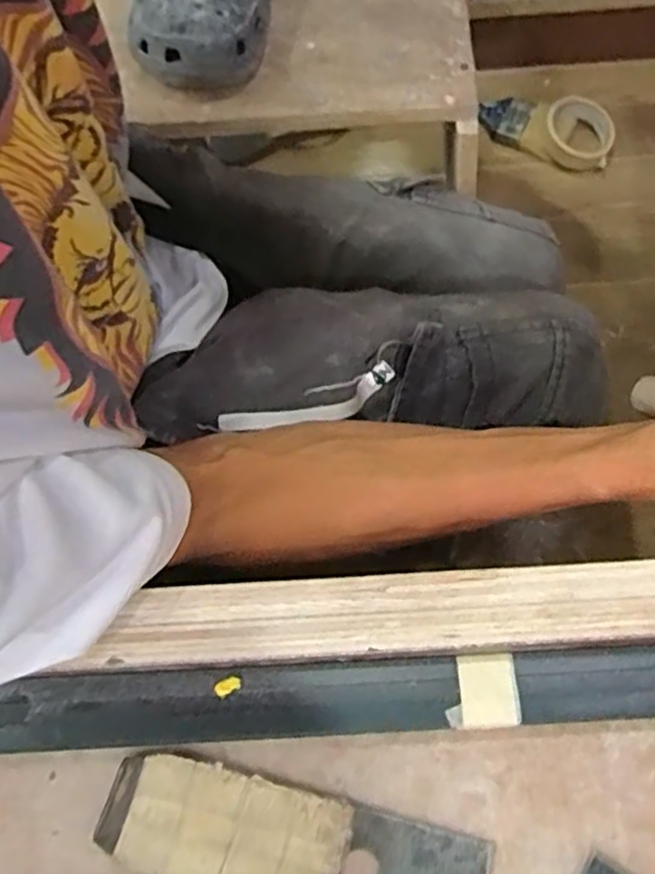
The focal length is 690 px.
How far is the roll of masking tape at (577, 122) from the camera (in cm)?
92.5
